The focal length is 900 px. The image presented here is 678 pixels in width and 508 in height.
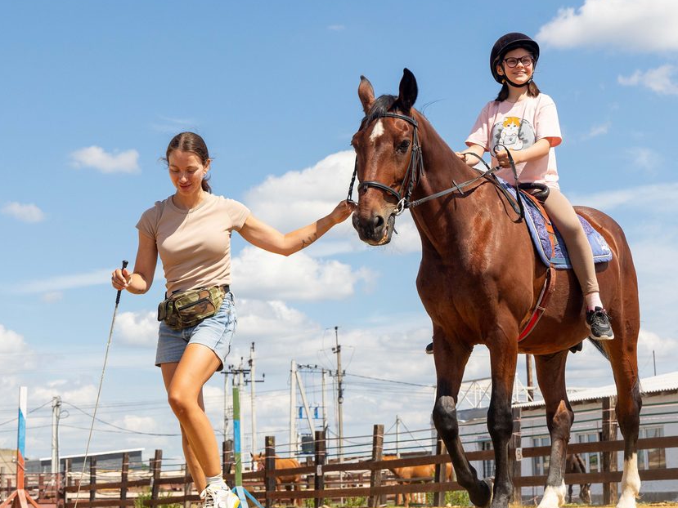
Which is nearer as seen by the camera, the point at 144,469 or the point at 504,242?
the point at 504,242

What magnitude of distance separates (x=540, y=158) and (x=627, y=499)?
2892 millimetres

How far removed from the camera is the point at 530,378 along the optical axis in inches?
1575

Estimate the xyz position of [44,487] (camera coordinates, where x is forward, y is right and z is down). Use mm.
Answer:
(28190, -9145, 7279)

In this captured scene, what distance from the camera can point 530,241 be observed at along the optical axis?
6.41 m

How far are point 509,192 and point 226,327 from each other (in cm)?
229

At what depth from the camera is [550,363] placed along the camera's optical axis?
7.79 meters

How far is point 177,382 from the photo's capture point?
5364mm

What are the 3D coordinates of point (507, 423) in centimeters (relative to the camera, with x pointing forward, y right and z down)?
(594, 111, 112)

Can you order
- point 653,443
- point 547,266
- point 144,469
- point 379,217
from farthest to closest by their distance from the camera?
1. point 144,469
2. point 653,443
3. point 547,266
4. point 379,217

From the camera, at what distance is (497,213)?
6.20 meters

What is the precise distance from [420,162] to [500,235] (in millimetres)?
738

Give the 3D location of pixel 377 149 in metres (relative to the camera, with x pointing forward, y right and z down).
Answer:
(5.67, 0.24, -0.66)

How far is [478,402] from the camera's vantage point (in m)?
37.7

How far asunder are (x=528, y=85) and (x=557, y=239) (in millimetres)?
1199

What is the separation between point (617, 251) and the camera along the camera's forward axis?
7.66 metres

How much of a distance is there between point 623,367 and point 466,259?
2540 millimetres

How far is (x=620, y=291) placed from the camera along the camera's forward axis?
747 cm

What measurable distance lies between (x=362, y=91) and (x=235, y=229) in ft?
4.30

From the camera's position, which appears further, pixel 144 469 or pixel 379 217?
pixel 144 469

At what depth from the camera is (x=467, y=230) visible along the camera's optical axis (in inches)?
235

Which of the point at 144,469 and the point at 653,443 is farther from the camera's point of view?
the point at 144,469

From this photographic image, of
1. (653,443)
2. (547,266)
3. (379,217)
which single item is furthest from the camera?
(653,443)
